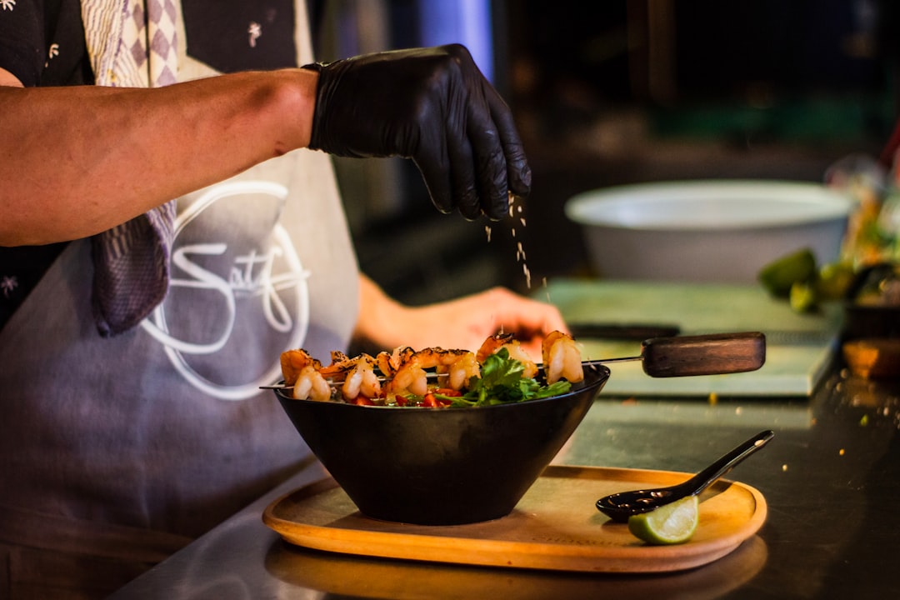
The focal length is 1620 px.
i need the depth for the black spoon
In cm, please.
=> 111.7 cm.
Where along the depth axis is the black glove, counting from the camera (cm)?
=> 108.1 cm.
In this picture, how far from the camera is the white bowl in background near (706, 228) (cm)?
=> 190.0 cm.
Could you tell me how far apart the wooden tray near (529, 527) and the white bowl in background near (706, 228) really are (cm)?
=> 89.2 cm.
Camera-to-wooden tray range (cm)?
=> 107.5 cm.
the depth at the green herb garnish (cm)?
=> 106.4 cm.
